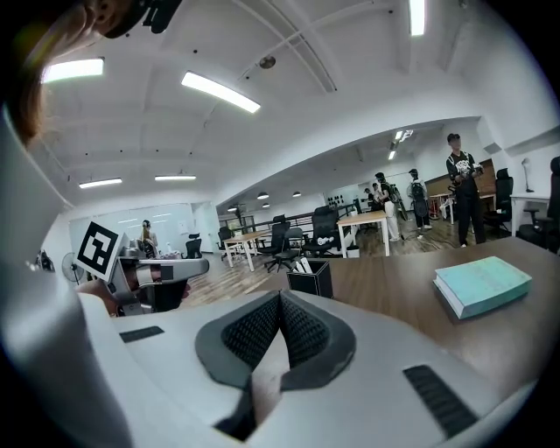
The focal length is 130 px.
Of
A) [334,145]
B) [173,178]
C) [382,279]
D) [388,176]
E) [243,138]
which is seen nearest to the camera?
[382,279]

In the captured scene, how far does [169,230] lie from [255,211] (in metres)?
3.189

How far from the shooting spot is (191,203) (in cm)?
438.3

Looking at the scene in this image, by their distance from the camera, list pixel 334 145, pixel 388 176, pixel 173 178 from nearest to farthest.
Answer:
pixel 334 145 → pixel 173 178 → pixel 388 176

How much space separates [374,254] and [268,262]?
2.152 meters

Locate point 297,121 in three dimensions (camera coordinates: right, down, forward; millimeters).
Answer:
(388, -2316, 2525)

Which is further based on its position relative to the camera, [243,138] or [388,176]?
[388,176]

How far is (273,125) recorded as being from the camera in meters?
2.899

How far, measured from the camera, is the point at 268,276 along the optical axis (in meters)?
2.302

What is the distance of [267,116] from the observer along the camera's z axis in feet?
9.156

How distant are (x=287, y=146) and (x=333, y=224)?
2.046m

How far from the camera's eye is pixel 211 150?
3.581m

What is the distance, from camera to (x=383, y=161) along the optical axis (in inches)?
157.77

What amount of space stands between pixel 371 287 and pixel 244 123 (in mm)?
3970

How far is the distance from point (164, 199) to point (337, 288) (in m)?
5.305

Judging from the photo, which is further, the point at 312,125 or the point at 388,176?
the point at 388,176

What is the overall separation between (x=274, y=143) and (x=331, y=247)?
2748 millimetres

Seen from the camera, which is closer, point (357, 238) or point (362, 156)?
point (357, 238)

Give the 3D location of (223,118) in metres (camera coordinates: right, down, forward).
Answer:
(-1.367, -2.532, 2.532)

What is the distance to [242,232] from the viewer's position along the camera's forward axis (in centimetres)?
419.1

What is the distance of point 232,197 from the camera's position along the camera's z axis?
14.546ft

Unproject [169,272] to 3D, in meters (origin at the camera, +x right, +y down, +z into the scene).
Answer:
(-0.151, 0.066, 0.143)

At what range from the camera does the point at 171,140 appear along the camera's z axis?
2565mm
